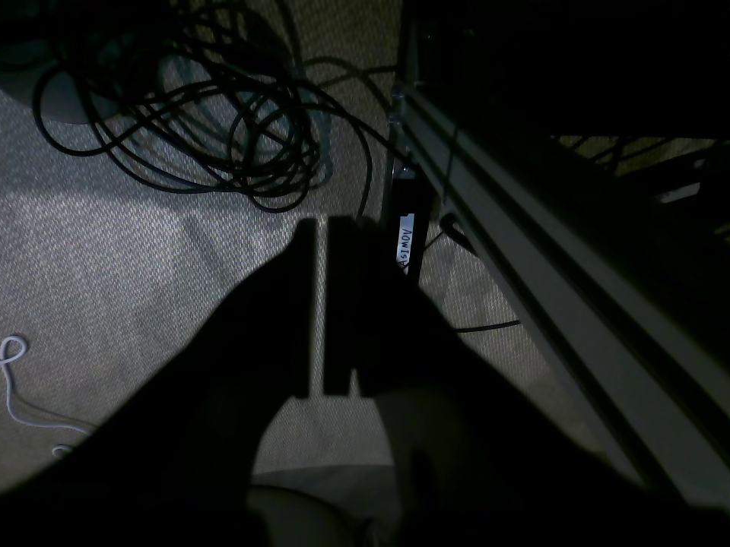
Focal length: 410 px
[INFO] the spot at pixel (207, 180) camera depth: 21.4 inches
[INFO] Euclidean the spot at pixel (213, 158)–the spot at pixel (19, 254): 13.2 inches
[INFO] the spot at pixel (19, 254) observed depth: 22.7 inches
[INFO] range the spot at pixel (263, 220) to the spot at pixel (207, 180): 3.6 inches
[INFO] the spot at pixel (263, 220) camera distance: 22.6 inches
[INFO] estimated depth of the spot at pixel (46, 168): 20.3 inches
